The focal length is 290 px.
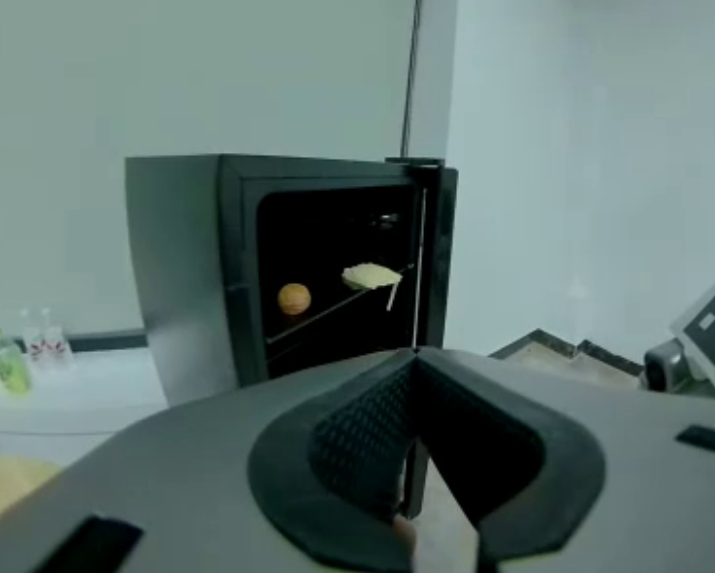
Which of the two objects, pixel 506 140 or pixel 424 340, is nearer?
pixel 424 340

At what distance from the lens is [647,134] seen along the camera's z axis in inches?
36.55

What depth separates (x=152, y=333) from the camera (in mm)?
480

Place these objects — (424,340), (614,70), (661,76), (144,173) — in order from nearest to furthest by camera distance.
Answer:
(144,173) → (424,340) → (661,76) → (614,70)

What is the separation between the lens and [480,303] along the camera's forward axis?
4.307 ft

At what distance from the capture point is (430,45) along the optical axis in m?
0.858

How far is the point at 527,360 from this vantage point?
1.623 m

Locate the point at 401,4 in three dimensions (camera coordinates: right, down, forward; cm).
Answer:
(13.1, -109.8, 81.0)

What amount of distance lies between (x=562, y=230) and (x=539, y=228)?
290mm

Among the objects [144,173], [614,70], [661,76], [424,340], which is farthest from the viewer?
[614,70]

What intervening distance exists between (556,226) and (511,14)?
116.7 centimetres

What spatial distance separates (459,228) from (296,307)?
2.998 feet

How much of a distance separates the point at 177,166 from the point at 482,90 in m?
1.106

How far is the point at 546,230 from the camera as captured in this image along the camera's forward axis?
54.45 inches

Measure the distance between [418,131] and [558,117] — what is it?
864 mm

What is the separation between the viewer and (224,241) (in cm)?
23.8

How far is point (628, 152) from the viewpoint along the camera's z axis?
1.049 meters

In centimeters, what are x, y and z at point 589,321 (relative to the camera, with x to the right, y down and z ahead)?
(140.9, 29.8, 152.8)

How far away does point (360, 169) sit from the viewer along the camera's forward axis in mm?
347

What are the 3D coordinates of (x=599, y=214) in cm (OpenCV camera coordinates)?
(138.0, -34.4, 130.8)

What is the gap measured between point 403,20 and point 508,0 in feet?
1.641

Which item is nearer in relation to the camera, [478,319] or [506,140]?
[506,140]

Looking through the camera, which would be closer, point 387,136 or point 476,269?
point 387,136
